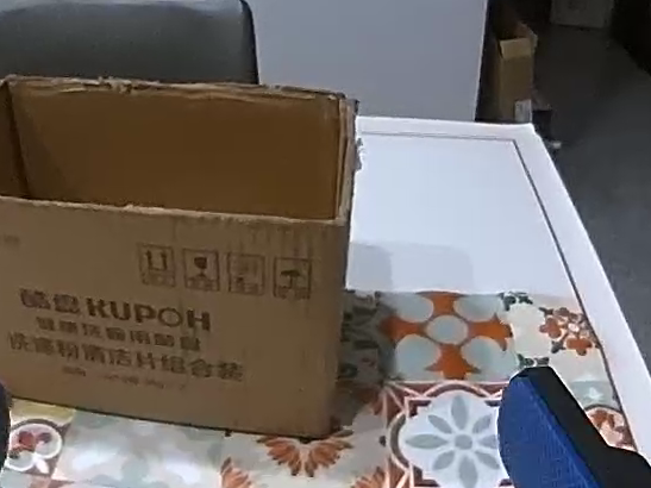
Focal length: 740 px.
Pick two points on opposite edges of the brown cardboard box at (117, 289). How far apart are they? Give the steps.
Real size ≈ 20.2 cm
Edge pixels: (107, 411), (135, 84)
Apparent size = √((135 − 107)² + (411 − 84)²) = 328 px
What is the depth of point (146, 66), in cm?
82.2
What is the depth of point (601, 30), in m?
3.341
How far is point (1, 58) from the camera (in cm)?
83.9
